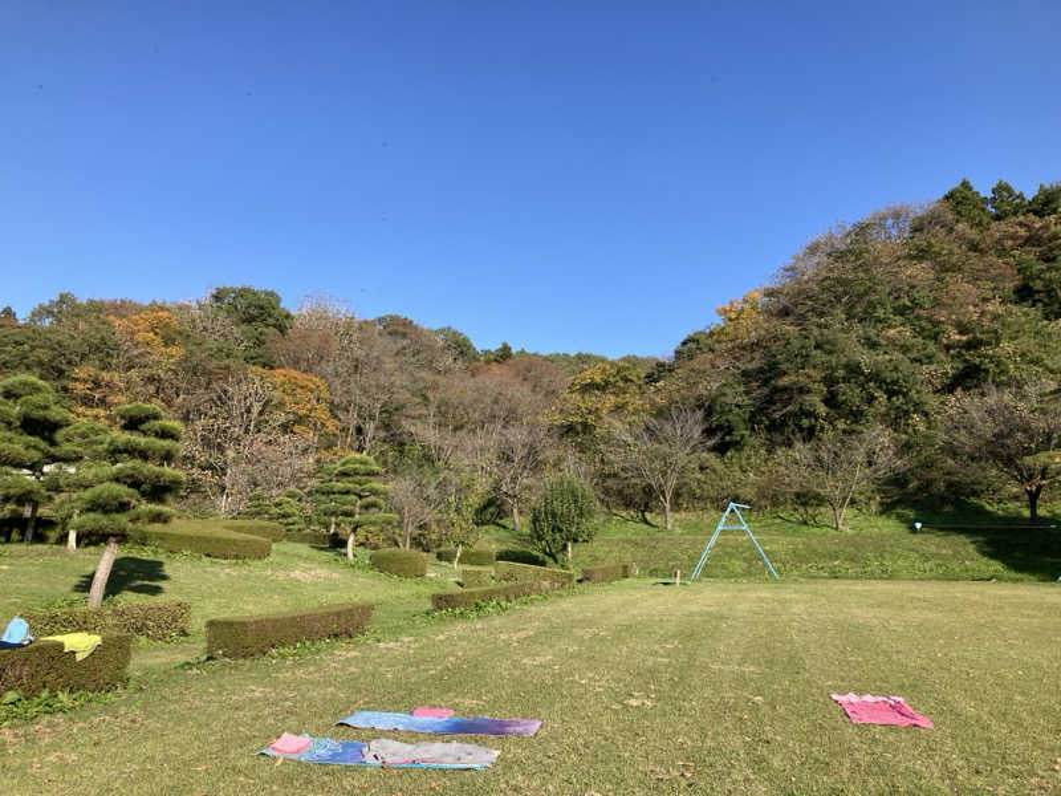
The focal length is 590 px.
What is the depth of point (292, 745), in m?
4.891
